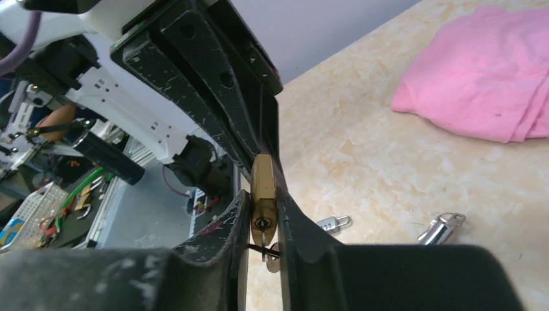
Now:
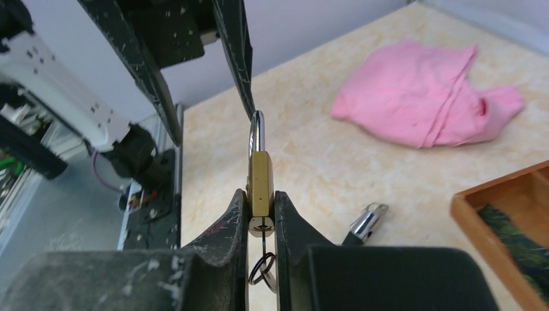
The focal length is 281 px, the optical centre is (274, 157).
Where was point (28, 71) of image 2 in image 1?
[97, 101]
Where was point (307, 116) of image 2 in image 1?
[365, 110]
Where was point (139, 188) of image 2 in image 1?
[202, 193]
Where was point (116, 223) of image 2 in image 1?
[185, 226]
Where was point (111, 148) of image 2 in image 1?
[171, 160]
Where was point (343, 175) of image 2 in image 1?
[408, 178]
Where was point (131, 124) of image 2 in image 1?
[188, 136]
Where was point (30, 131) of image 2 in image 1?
[116, 140]
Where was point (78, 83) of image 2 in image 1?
[140, 104]
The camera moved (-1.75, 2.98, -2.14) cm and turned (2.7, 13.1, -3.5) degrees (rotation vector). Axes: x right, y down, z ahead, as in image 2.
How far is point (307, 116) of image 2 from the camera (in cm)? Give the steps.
Match in image 1: (365, 110)
Lens distortion: small
Without the rotation = (365, 110) rotated by (-2.7, -13.1, 3.5) degrees = (300, 129)
Shift in y = 129 − 116 = 13 px
Pixels from centre = 129 − 157 = -28 px
Depth = (focal length × move down − pixels from centre × move ahead) ÷ shift = (281 × 2.98 − (-28) × (-2.14)) ÷ 13 = (837.38 − 59.92) ÷ 13 = 777.46 ÷ 13 = 59.8 cm
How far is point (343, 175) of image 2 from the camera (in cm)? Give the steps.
Match in image 1: (408, 178)
Lens distortion: small
Without the rotation = (408, 178) rotated by (-2.7, -13.1, 3.5) degrees = (334, 195)
Shift in y = 195 − 175 = 20 px
Pixels from centre = 195 − 157 = 38 px
Depth = (focal length × move down − pixels from centre × move ahead) ÷ shift = (281 × 2.98 − 38 × (-2.14)) ÷ 20 = (837.38 − (-81.32)) ÷ 20 = 918.7 ÷ 20 = 45.9 cm
